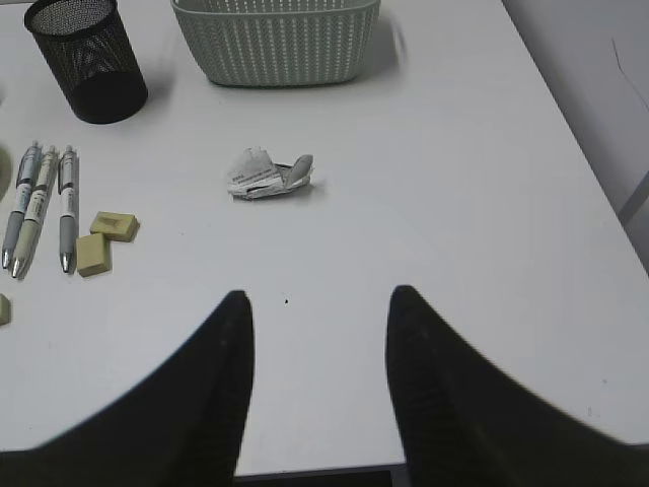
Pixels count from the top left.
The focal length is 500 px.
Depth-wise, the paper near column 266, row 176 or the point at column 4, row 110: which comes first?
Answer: Going with the paper near column 266, row 176.
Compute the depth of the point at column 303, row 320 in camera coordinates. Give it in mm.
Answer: 346 millimetres or so.
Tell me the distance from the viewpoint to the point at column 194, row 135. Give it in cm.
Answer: Close to 46.5 centimetres.
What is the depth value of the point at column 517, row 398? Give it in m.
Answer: The depth is 0.075 metres.
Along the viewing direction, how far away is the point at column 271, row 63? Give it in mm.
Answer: About 472 millimetres.
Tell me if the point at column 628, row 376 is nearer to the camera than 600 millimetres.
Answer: yes
